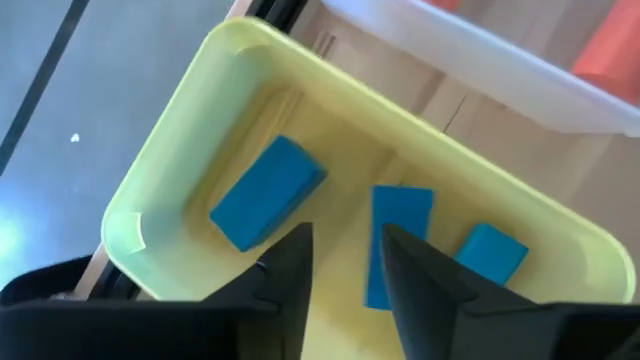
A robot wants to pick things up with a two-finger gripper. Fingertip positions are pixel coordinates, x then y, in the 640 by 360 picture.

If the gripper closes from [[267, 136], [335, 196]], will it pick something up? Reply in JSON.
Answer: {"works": true}

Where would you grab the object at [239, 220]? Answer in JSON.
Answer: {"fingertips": [[246, 163], [306, 224]]}

